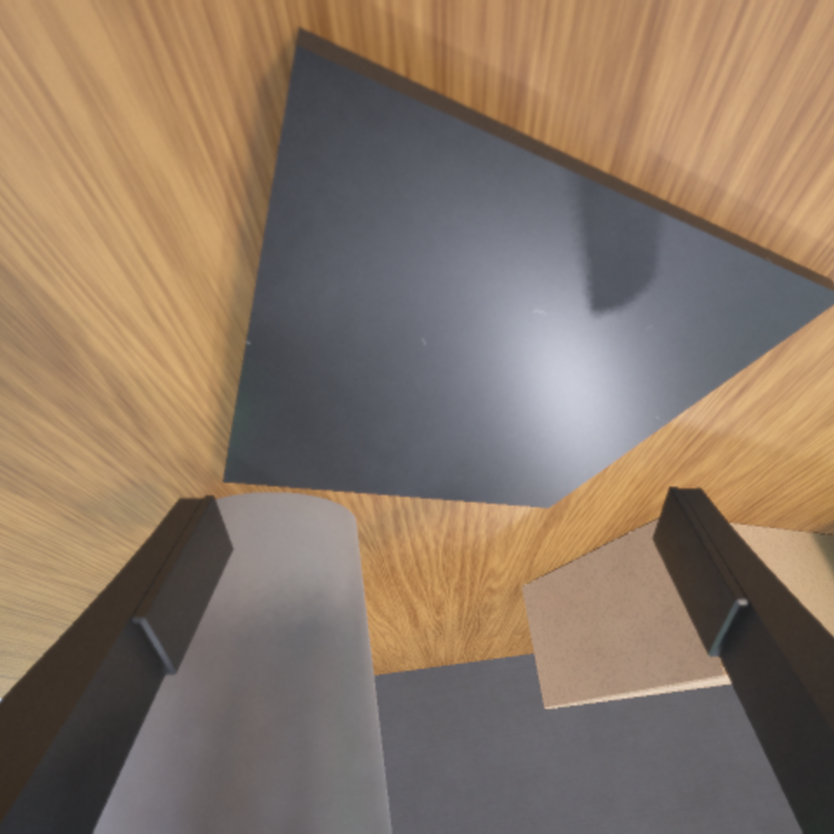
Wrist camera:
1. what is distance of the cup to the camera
11.0 cm
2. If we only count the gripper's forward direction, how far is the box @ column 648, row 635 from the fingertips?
4.0 cm
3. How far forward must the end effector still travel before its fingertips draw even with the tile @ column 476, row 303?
0.6 cm
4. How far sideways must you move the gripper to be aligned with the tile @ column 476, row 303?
0.6 cm right
